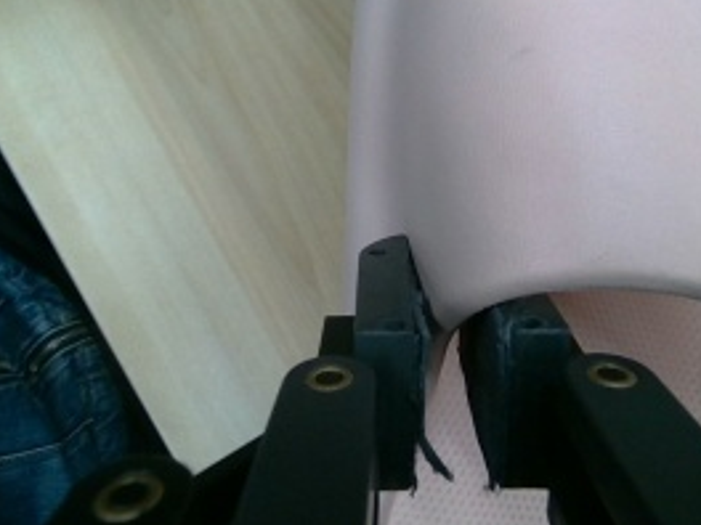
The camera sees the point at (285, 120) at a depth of 0.36 metres.
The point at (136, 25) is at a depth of 0.36 metres.
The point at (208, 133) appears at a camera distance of 0.36 metres.
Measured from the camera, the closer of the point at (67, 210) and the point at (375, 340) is the point at (375, 340).
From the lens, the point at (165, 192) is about 0.36 metres away.
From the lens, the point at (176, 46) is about 0.36 metres away.
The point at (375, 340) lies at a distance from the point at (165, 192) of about 0.30 metres.
